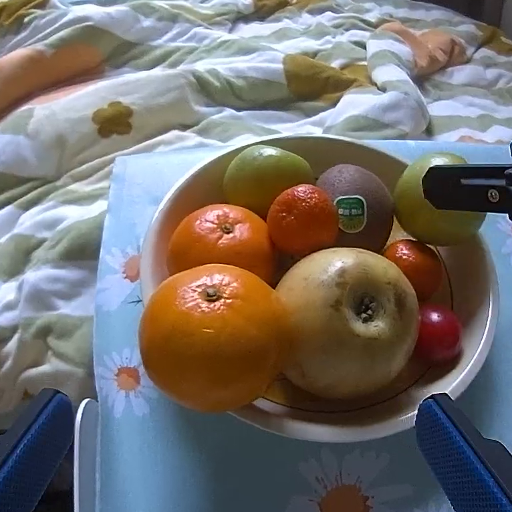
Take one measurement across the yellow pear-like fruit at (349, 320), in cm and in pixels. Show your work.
Physical span ≈ 6.7 cm
Edges: (343, 247), (356, 398)
Span in the image = √((356 − 343)² + (398 − 247)²) = 152 px
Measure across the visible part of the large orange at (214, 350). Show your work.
Physical span ≈ 5.5 cm
Edges: (214, 264), (214, 412)
Span in the image = 412 − 264 = 148 px
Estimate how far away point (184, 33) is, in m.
0.743
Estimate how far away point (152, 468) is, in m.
0.185
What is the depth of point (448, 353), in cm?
18.6
